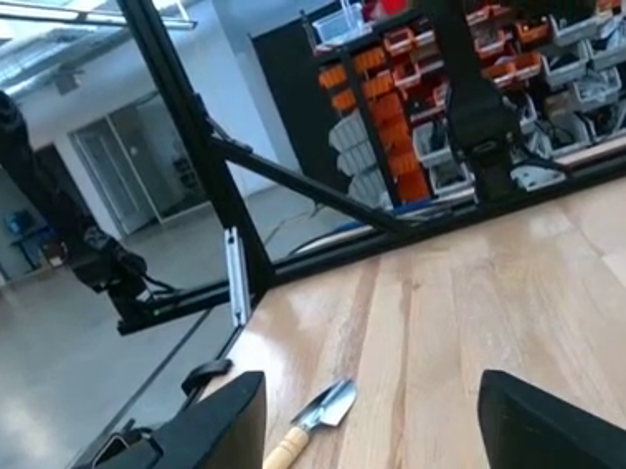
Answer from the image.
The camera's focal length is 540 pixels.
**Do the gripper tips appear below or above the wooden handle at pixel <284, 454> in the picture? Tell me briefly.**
In the picture, the gripper tips are above the wooden handle at pixel <284, 454>.

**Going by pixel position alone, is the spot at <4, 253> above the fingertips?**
Yes.

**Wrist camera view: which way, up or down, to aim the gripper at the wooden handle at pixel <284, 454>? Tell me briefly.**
Down in the wrist-cam view.

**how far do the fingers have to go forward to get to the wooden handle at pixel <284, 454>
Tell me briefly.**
Looks like 237 millimetres.

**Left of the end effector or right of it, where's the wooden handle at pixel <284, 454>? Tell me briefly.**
I'm going with left.

